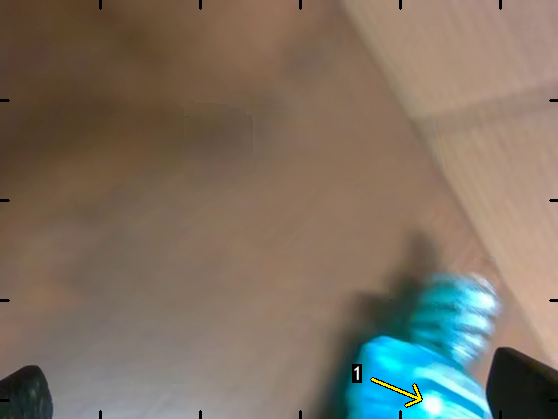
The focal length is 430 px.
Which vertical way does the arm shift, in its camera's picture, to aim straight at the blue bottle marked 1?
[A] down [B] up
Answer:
A
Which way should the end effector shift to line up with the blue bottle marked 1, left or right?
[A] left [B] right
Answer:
B
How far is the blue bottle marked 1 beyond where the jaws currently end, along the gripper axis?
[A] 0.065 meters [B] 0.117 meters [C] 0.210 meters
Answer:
A
